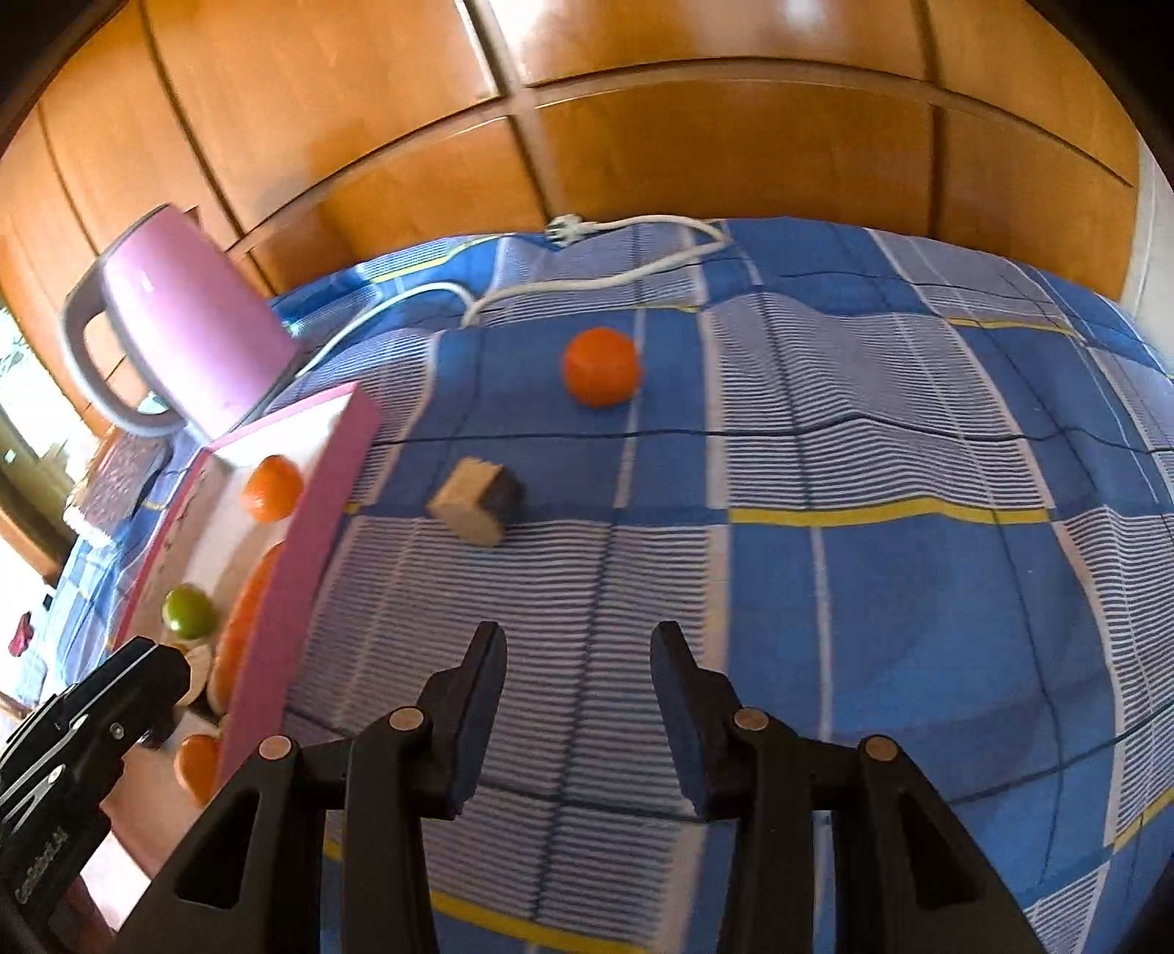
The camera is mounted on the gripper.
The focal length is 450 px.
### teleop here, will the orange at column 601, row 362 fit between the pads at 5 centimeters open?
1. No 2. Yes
2. Yes

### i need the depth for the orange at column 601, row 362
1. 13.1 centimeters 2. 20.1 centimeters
2. 20.1 centimeters

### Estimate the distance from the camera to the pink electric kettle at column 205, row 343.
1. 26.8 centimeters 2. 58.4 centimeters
1. 26.8 centimeters

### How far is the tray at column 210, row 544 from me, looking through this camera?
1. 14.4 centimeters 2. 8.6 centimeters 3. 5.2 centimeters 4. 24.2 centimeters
4. 24.2 centimeters

